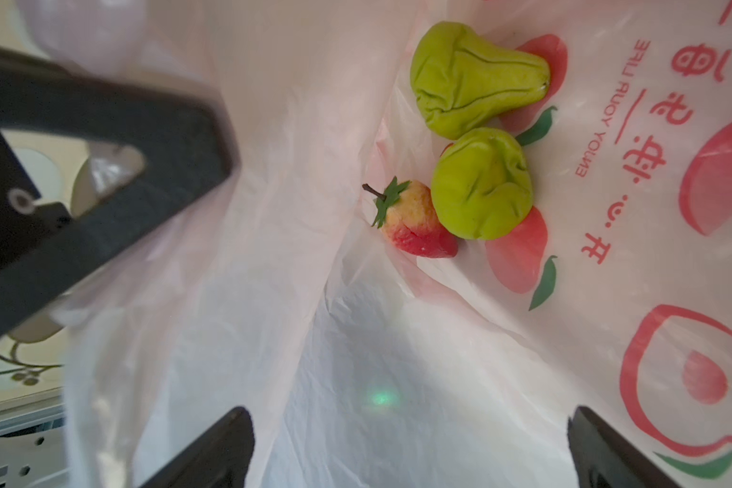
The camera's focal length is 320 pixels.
Which side of the green pear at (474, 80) do I put my fingers on to slide it farther from the gripper, left or right, in the camera view? -> left
Scanning this photo from bottom to top, which of the large strawberry at (407, 223) or the green pear do you reach last? -> the green pear
